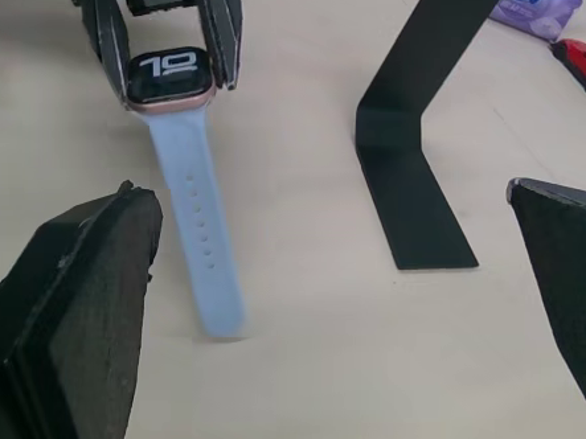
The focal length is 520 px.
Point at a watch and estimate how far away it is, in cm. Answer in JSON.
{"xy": [172, 81], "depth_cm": 20.6}
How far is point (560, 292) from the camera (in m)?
0.08
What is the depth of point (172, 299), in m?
0.23
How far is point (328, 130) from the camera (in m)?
0.35
